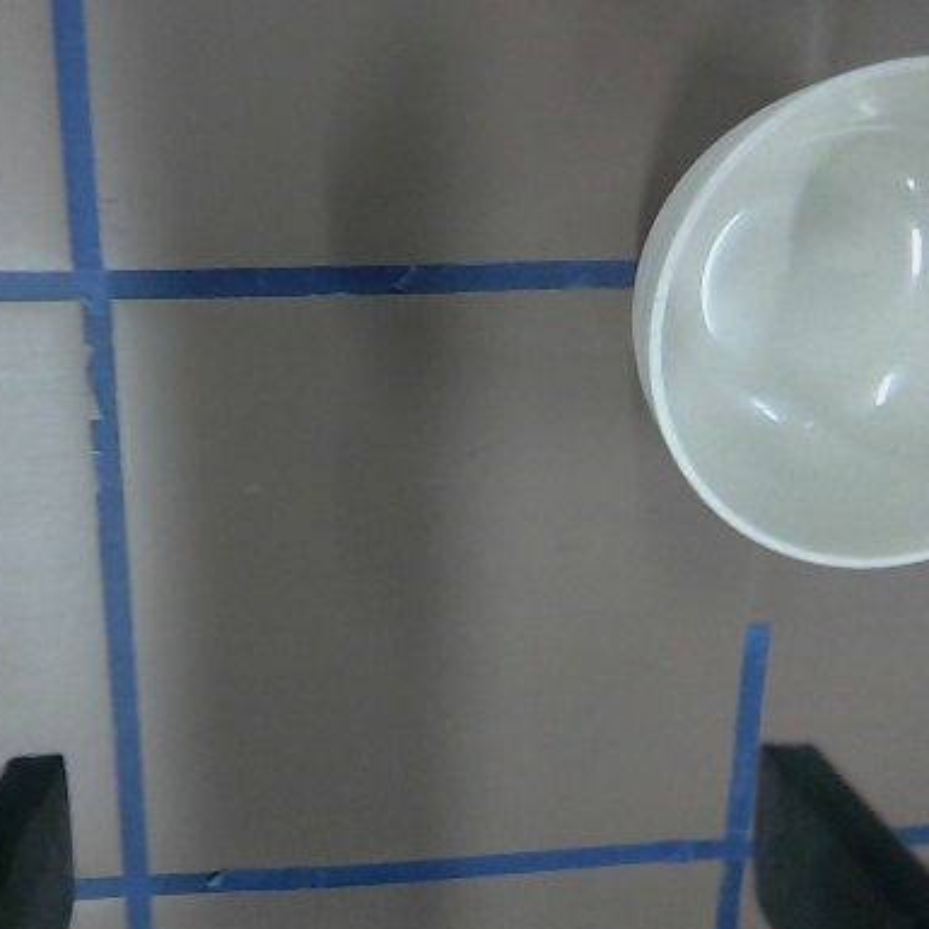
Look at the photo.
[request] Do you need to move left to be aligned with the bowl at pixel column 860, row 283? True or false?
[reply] False.
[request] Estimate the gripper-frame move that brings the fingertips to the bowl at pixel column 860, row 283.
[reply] Right 18.4 centimetres; up 6.3 centimetres; forward 25.1 centimetres.
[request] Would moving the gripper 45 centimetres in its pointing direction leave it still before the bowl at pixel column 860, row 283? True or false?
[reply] False.
